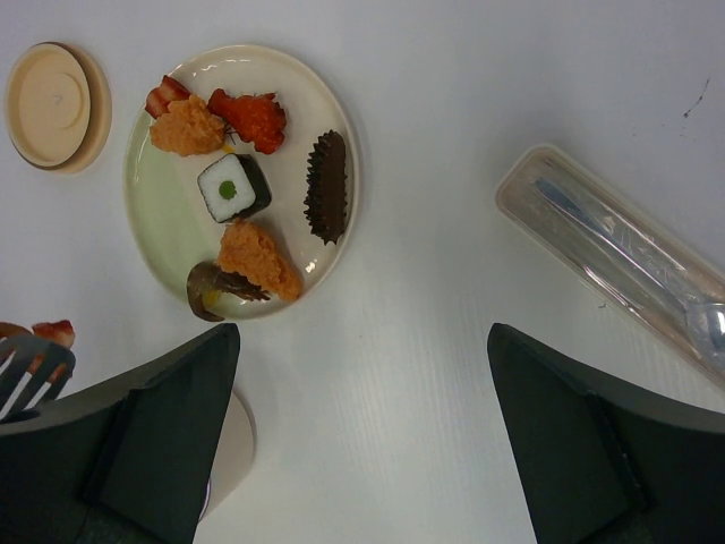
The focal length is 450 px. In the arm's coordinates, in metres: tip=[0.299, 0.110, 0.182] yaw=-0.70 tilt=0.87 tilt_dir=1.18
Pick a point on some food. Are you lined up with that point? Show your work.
Food: pixel (232, 187)
Going straight down, the gripper lands at: (446, 291)
Gap right in the image ≈ -0.147 m
Gap up in the image ≈ 0.075 m
Image right, in the arm's axes = (cos(yaw), sin(yaw)) = (cos(-0.70), sin(-0.70)) = (0.765, -0.644)
Image up, in the arm's axes = (-sin(yaw), cos(yaw)) = (0.644, 0.765)
Move = gap right × image right + gap up × image up = -0.147 × (0.765, -0.644) + 0.075 × (0.644, 0.765) = (-0.064, 0.152) m
New position = tip + move = (0.299, 0.110) + (-0.064, 0.152) = (0.235, 0.262) m
Distance to move = √((-0.064)² + 0.152²) = 0.165 m
Lined up (within 0.02 m)? 0.165 ≥ 0.02, so no
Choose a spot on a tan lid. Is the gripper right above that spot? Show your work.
Tan lid: pixel (51, 104)
Going straight down, the gripper lands at: (446, 291)
Gap right in the image ≈ -0.350 m
Gap up in the image ≈ 0.162 m
Image right, in the arm's axes = (cos(yaw), sin(yaw)) = (cos(-0.70), sin(-0.70)) = (0.765, -0.644)
Image up, in the arm's axes = (-sin(yaw), cos(yaw)) = (0.644, 0.765)
Move = gap right × image right + gap up × image up = -0.350 × (0.765, -0.644) + 0.162 × (0.644, 0.765) = (-0.163, 0.349) m
New position = tip + move = (0.299, 0.110) + (-0.163, 0.349) = (0.136, 0.459) m
Distance to move = √((-0.163)² + 0.349²) = 0.385 m
Lined up (within 0.02 m)? 0.385 ≥ 0.02, so no
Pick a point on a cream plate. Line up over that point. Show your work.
Cream plate: pixel (148, 232)
Going straight down, the gripper lands at: (446, 291)
Gap right in the image ≈ -0.250 m
Gap up in the image ≈ 0.046 m
Image right, in the arm's axes = (cos(yaw), sin(yaw)) = (cos(-0.70), sin(-0.70)) = (0.765, -0.644)
Image up, in the arm's axes = (-sin(yaw), cos(yaw)) = (0.644, 0.765)
Move = gap right × image right + gap up × image up = -0.250 × (0.765, -0.644) + 0.046 × (0.644, 0.765) = (-0.162, 0.196) m
New position = tip + move = (0.299, 0.110) + (-0.162, 0.196) = (0.137, 0.306) m
Distance to move = √((-0.162)² + 0.196²) = 0.254 m
Lined up to begin with (within 0.02 m)? 0.254 ≥ 0.02, so no
